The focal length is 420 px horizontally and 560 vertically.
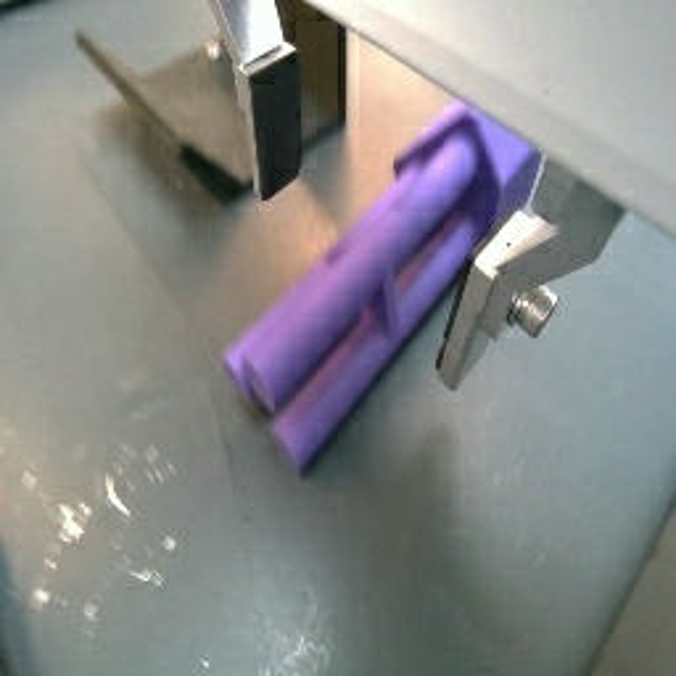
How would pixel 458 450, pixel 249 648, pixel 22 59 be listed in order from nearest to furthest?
pixel 249 648 < pixel 458 450 < pixel 22 59

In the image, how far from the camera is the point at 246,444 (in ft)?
0.51

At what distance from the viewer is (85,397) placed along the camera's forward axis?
166mm

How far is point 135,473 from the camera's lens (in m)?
0.15

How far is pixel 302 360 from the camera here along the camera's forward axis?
0.13m

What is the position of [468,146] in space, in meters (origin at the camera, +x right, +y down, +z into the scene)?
(0.055, -0.057, 0.162)

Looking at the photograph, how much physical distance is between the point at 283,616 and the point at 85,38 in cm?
25.5

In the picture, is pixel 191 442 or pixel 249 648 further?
pixel 191 442

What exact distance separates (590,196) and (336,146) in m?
0.18

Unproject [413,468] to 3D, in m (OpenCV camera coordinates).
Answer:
(0.030, 0.035, 0.149)

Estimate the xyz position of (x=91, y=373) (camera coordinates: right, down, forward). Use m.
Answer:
(-0.100, 0.010, 0.171)

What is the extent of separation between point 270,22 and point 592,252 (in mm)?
98

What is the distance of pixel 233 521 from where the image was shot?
141 mm

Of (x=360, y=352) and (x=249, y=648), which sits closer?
(x=249, y=648)

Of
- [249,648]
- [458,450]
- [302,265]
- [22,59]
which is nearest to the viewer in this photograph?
[249,648]

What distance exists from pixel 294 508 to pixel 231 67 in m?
0.23

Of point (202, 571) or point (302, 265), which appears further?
point (302, 265)

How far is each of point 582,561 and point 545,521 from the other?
0.01 meters

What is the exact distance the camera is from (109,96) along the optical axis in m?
0.28

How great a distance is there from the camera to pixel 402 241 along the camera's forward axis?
5.74 inches

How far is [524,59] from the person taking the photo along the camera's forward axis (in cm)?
6.4

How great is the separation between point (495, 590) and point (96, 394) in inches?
6.20

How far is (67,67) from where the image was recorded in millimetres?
299
